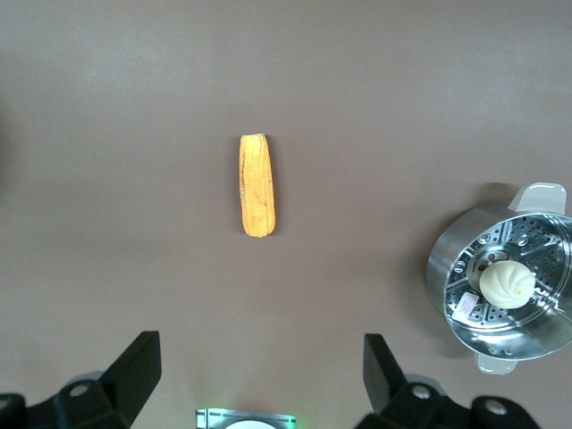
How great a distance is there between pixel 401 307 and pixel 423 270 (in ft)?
0.252

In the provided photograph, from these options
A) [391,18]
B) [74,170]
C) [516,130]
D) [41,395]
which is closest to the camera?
[391,18]

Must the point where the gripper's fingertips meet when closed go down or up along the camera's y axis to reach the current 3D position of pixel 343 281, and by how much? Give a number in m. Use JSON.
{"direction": "down", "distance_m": 0.051}

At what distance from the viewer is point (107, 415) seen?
3.38 inches

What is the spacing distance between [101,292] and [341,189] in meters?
0.455

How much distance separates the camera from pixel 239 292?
599 millimetres

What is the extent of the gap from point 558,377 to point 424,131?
52.3cm

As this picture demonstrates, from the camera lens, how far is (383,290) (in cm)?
59.0

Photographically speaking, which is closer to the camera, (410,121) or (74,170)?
(410,121)

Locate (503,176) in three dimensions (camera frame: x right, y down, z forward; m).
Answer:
(0.335, -0.061, 0.533)

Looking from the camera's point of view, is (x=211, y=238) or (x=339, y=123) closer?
(x=339, y=123)

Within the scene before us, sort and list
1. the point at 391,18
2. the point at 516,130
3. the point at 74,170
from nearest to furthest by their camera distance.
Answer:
the point at 391,18 → the point at 516,130 → the point at 74,170

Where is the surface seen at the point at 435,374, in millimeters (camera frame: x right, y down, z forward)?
(272, 292, 632)

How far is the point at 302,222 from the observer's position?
56.2 cm

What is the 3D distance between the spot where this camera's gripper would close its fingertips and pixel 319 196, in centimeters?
40.1

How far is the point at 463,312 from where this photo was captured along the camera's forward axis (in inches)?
22.83

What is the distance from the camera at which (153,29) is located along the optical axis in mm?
492

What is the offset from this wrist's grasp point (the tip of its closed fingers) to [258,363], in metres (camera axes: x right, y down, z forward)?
(-0.044, 0.213, 0.473)

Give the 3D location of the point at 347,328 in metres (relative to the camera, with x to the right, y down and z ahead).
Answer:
(0.104, 0.199, 0.611)

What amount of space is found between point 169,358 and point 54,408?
0.602m

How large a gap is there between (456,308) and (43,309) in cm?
72.8

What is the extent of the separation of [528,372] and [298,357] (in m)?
0.422

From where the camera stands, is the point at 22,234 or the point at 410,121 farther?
the point at 22,234

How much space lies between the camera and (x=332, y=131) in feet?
1.715

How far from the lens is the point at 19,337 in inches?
25.10

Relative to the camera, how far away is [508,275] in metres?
0.539

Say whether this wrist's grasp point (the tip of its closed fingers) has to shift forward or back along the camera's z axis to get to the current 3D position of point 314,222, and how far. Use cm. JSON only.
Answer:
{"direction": "forward", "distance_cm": 39.7}
